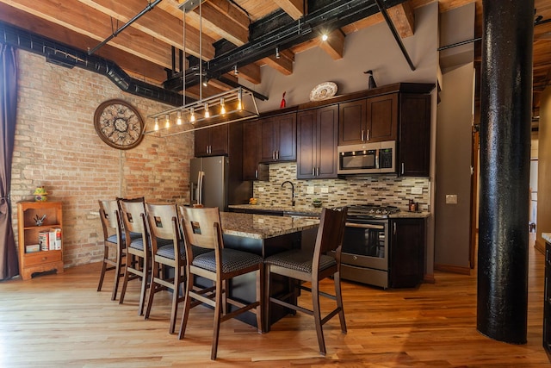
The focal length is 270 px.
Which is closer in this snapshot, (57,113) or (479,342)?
(479,342)

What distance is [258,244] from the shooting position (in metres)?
2.24

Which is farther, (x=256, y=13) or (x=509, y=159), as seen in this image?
(x=256, y=13)

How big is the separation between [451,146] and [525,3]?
207 cm

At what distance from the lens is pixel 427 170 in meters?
3.36

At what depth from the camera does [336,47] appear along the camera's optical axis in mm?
3895

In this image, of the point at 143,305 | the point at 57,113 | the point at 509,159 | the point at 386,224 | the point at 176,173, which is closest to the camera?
the point at 509,159

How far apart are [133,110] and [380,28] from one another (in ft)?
13.5

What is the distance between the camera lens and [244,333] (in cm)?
217

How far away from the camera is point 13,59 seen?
3.42 metres

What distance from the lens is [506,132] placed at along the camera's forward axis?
2.03m

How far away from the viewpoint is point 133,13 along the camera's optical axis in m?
2.95

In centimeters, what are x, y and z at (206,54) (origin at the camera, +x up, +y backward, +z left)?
(192, -398, 103)

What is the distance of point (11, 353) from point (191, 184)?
3515mm

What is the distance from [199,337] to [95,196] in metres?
3.20

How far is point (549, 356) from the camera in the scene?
6.14 ft

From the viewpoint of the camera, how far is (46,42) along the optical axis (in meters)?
3.34

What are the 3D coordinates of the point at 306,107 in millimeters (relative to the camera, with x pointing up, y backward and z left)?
(1176, -4117, -482)

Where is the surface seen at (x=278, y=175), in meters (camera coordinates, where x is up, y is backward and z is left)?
(0.16, -4.85, -0.05)

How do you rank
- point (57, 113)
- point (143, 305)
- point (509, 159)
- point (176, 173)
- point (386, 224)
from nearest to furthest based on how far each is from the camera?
point (509, 159) → point (143, 305) → point (386, 224) → point (57, 113) → point (176, 173)

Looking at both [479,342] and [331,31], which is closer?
[479,342]

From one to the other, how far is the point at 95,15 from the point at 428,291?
5189 millimetres

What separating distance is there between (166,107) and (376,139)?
386 centimetres
